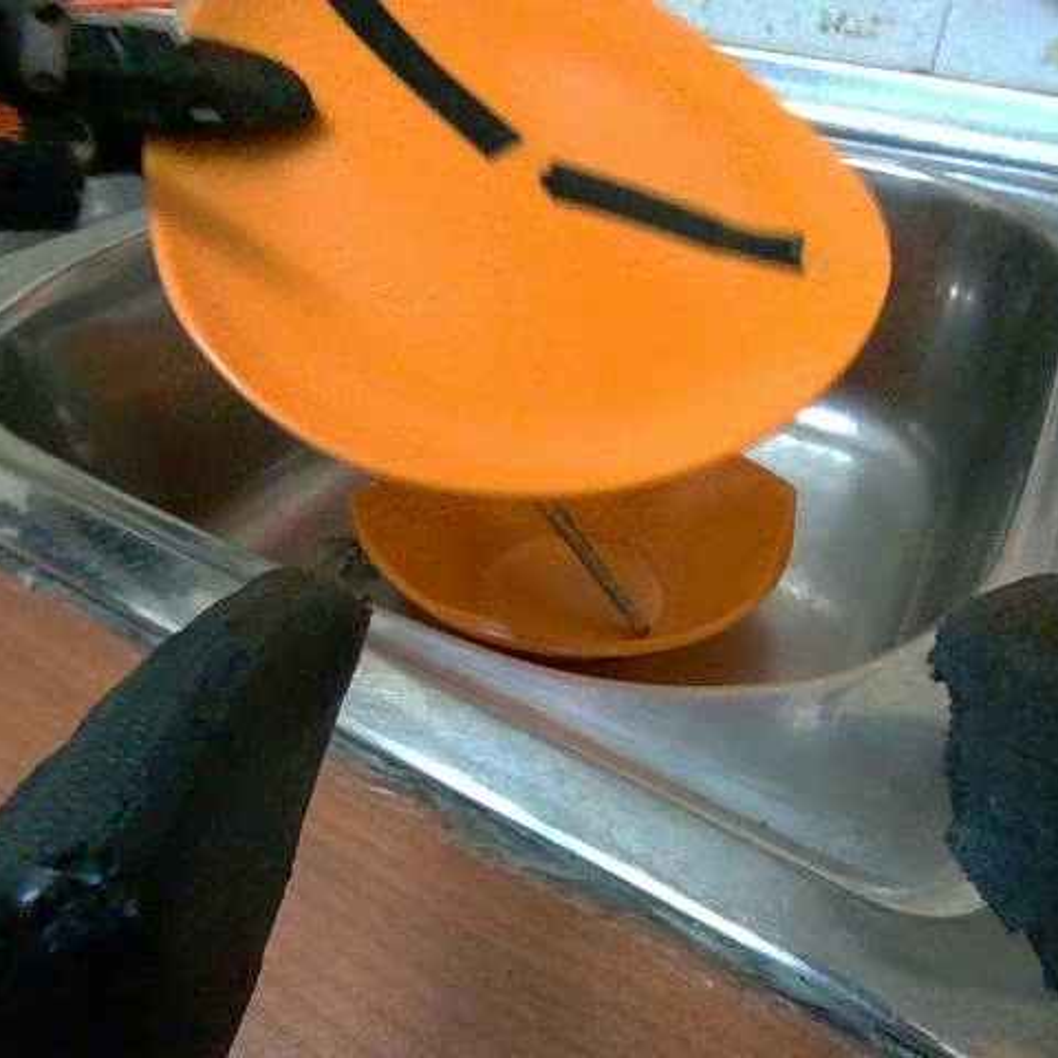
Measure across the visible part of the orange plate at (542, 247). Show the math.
True size: about 21.7 cm
Edge pixels: (155, 247), (887, 247)
Size in the image = 887 - 155 = 732 px
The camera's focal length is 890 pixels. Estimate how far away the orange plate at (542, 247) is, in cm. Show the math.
Distance from the camera = focal length * true size / size in the image = 890 * 21.7 / 732 = 26.4 cm
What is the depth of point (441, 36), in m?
0.298
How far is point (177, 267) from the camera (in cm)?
22.4
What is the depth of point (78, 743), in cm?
6.6
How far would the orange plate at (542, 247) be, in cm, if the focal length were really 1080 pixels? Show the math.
Distance from the camera = focal length * true size / size in the image = 1080 * 21.7 / 732 = 32.0 cm
